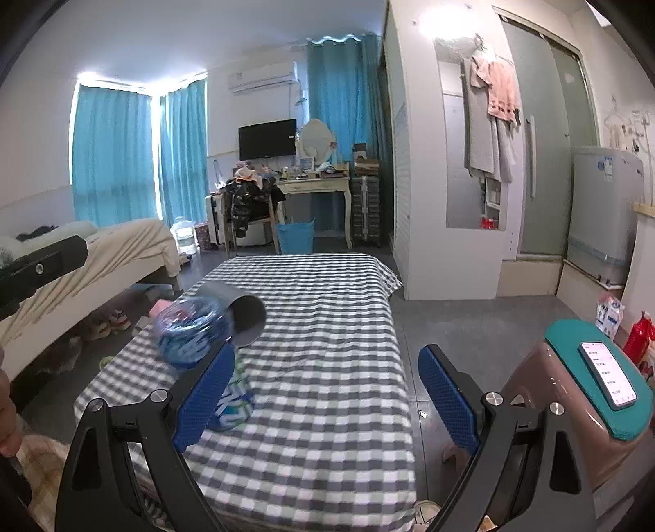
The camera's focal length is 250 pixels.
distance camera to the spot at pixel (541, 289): 1.284 m
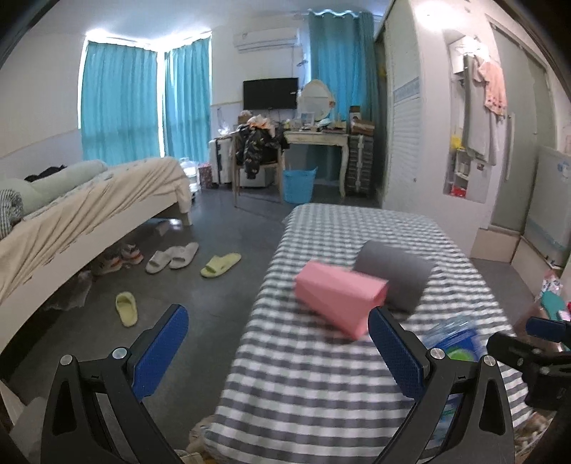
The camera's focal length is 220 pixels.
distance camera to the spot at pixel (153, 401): 0.525 m
